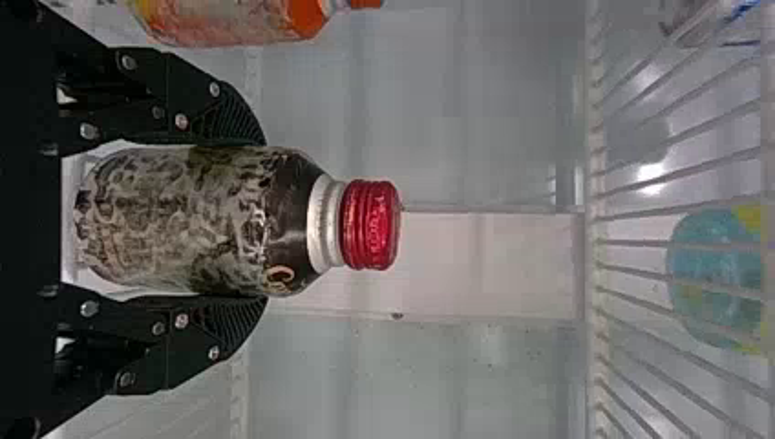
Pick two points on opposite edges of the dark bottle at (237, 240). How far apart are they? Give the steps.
Real size ≈ 5.7 cm
Edge pixels: (237, 149), (237, 295)
Size in pixels = 295 − 149 = 146 px
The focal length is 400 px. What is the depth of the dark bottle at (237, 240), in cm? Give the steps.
Distance from the camera = focal length × real size / size in pixels = 400 × 5.7 / 146 = 15.6 cm
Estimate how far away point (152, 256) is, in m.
0.149
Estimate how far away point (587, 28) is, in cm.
30.5
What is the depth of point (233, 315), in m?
0.144
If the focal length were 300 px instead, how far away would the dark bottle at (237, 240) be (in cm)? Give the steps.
Distance from the camera = focal length × real size / size in pixels = 300 × 5.7 / 146 = 11.7 cm
